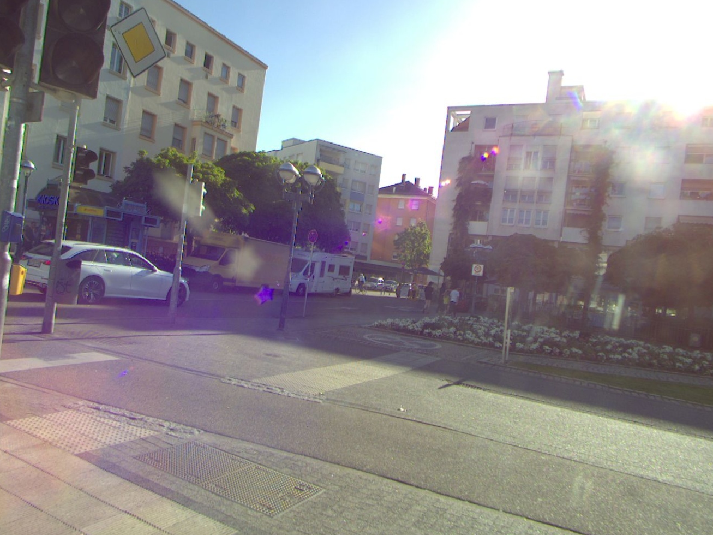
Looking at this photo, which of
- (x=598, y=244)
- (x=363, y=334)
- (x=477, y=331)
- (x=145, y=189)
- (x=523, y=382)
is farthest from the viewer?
(x=598, y=244)

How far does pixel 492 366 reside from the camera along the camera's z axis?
1134cm

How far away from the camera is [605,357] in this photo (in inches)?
570

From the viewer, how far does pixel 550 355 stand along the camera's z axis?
14.2 metres

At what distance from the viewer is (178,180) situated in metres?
25.5

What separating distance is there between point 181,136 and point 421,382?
3496 centimetres

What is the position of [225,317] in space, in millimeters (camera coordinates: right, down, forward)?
(-3823, 1392, 15339)

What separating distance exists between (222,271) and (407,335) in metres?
12.1

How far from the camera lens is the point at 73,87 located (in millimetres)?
3607

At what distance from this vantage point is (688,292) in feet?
91.6

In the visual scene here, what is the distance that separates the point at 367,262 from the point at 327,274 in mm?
47135

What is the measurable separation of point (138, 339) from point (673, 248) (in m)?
24.7

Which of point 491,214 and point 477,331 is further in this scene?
point 491,214

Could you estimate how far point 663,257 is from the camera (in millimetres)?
25823

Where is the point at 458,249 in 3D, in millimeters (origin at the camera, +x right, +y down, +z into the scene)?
(9593, -1678, 52457)

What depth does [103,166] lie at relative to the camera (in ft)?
109

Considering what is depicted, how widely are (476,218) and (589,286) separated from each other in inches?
467

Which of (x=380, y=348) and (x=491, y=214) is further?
(x=491, y=214)

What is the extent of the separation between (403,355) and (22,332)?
7.19m

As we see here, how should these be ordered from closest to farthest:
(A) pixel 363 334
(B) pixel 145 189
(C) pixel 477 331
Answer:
(A) pixel 363 334
(C) pixel 477 331
(B) pixel 145 189

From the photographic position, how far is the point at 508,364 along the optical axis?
11.7m

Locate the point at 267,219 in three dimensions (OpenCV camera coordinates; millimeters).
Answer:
(-5196, -2677, 30724)

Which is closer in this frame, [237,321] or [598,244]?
[237,321]
